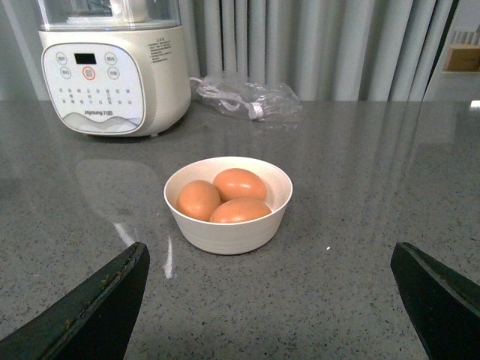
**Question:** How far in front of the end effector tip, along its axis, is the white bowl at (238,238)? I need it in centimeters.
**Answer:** 11.0 centimeters or so.

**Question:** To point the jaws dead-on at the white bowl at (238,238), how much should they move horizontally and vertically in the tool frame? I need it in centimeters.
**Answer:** To center the white bowl at (238,238) on the tool axis, the gripper moves 1.0 centimeters to the left and 8.8 centimeters down.

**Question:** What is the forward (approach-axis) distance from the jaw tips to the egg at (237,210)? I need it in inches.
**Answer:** 5.0 inches.

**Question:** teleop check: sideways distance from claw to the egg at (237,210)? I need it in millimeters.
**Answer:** Roughly 11 millimeters to the left for the egg at (237,210).

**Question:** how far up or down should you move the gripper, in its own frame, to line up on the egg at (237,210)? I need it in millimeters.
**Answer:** The up/down move of the end effector in its own frame that lines it up with the egg at (237,210) is 73 millimeters down.

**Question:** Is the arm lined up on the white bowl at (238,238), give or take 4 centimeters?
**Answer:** no

